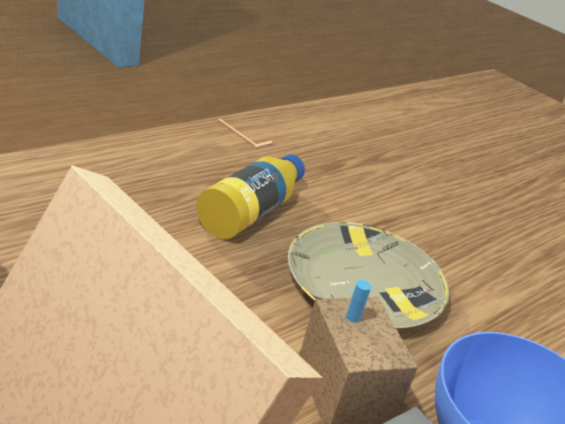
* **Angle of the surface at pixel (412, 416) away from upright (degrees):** 90°
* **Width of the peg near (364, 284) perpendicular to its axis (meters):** 0.011 metres
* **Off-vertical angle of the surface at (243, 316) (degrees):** 60°
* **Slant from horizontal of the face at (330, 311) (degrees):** 0°
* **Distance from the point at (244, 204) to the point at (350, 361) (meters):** 0.221 metres
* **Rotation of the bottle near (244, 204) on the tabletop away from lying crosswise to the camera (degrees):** 57°
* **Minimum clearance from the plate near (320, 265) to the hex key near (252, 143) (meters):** 0.180 metres
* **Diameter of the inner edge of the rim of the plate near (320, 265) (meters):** 0.148 metres
